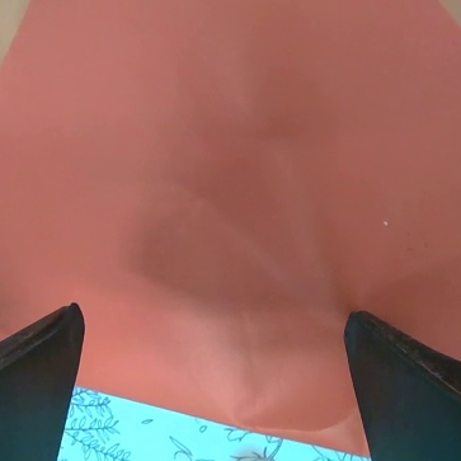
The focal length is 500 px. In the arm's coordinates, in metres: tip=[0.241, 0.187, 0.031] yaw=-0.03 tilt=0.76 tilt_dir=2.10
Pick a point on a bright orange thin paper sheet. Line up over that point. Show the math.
Bright orange thin paper sheet: pixel (231, 151)
Where the gripper would land: (240, 301)
Error right in the image ~ -0.003 m
Error up in the image ~ 0.049 m
Image right, in the arm's axes = (cos(yaw), sin(yaw)) = (cos(-0.03), sin(-0.03)) = (1.000, -0.030)
Image up, in the arm's axes = (-sin(yaw), cos(yaw)) = (0.030, 1.000)
Move = error right * image right + error up * image up = -0.003 * (1.000, -0.030) + 0.049 * (0.030, 1.000) = (-0.002, 0.049) m
Goal = tip + move = (0.241, 0.187) + (-0.002, 0.049) = (0.239, 0.236) m
Length of the move = sqrt((-0.002)**2 + 0.049**2) = 0.049 m
Lined up to begin with (within 0.02 m)? 0.049 >= 0.02, so no
